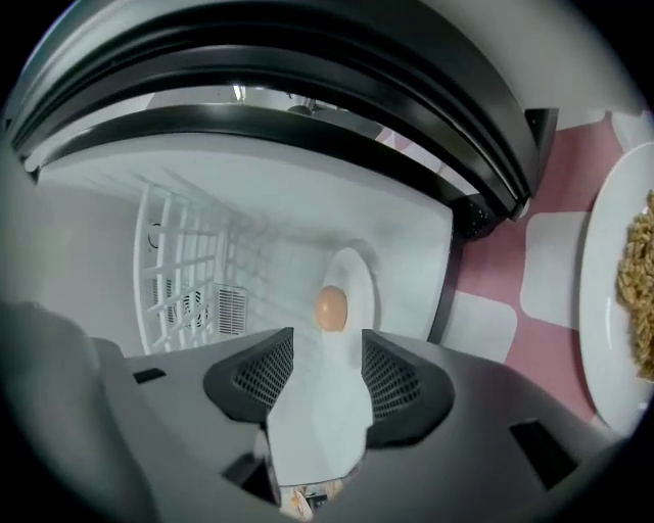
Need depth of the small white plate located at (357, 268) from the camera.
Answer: Approx. 6.7 in.
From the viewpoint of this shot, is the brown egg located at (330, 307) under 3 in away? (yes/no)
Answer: No.
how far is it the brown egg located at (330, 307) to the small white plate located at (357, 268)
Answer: Approx. 2.4 in.
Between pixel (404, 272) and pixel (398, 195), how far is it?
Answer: Approx. 2.6 in.
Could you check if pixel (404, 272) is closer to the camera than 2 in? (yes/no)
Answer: No.
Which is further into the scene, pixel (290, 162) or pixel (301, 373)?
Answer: Pixel (301, 373).
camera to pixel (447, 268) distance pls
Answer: Approx. 3.7 in.
